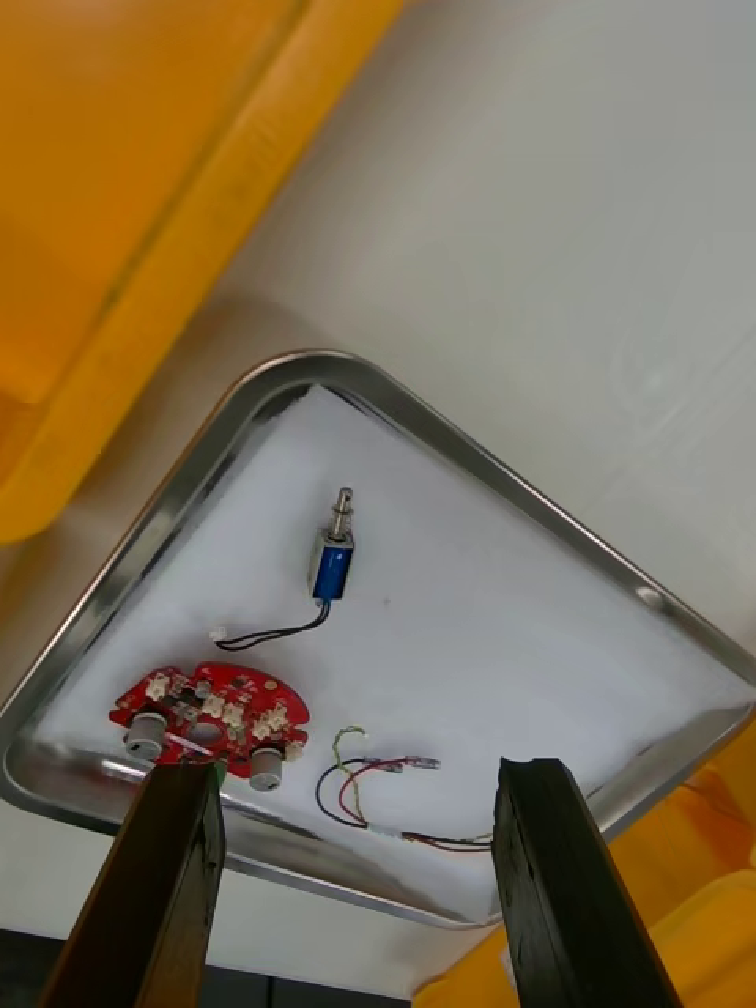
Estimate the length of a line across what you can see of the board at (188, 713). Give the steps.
Actual span ~ 9.5 cm
Edge pixels: (121, 697), (306, 741)
Span in the image = sqrt((306 - 121)**2 + (741 - 697)**2) = 190 px
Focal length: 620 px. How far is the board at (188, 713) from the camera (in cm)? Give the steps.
Distance = focal length * actual span / span in the image = 620 * 9.5 / 190 = 31.0 cm
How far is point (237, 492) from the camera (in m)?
0.26
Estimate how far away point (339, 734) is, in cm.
33.3
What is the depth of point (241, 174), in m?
0.15
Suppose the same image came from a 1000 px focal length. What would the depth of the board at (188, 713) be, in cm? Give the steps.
Distance = focal length * actual span / span in the image = 1000 * 9.5 / 190 = 50.0 cm
